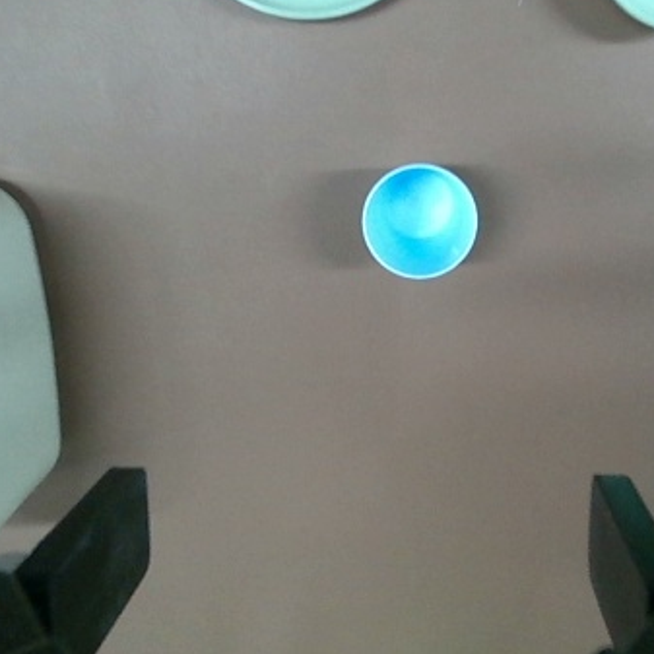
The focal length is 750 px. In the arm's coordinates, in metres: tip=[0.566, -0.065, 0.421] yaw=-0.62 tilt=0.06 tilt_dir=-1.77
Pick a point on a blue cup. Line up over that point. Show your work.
Blue cup: at (418, 222)
Going straight down, the gripper lands at: (390, 237)
Offset right in the picture ≈ 0.021 m
Offset up in the picture ≈ 0.008 m
Picture right, in the arm's axes = (cos(yaw), sin(yaw)) = (cos(-0.62), sin(-0.62)) = (0.814, -0.581)
Picture up, in the arm's axes = (-sin(yaw), cos(yaw)) = (0.581, 0.814)
Move = offset right × picture right + offset up × picture up = 0.021 × (0.814, -0.581) + 0.008 × (0.581, 0.814) = (0.022, -0.006) m
Target = tip + move = (0.566, -0.065) + (0.022, -0.006) = (0.588, -0.071) m
Length of the move = √(0.022² + (-0.006)²) = 0.023 m
Lined up already (within 0.02 m)? 0.023 ≥ 0.02, so no
